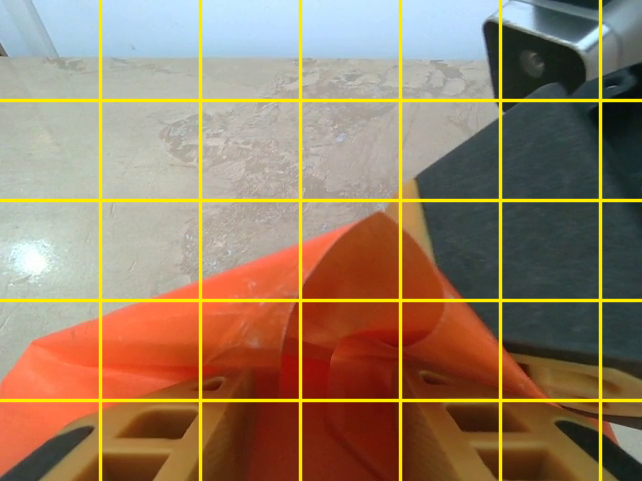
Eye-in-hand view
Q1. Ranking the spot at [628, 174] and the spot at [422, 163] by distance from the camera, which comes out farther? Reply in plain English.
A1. Between the spot at [628, 174] and the spot at [422, 163], the one lying at greater depth is the spot at [422, 163].

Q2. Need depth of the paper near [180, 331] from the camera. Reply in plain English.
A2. Measured from the camera, the paper near [180, 331] is 78 millimeters away.

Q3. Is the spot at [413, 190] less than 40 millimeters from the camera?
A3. No

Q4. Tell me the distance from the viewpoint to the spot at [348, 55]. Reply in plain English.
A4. From the lens, the spot at [348, 55] is about 534 millimeters away.

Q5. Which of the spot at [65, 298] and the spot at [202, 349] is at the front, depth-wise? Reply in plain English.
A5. In the depth comparison of the spot at [65, 298] and the spot at [202, 349], the closer one is the spot at [202, 349].

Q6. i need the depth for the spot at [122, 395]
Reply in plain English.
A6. The range from the camera to the spot at [122, 395] is 84 millimeters.

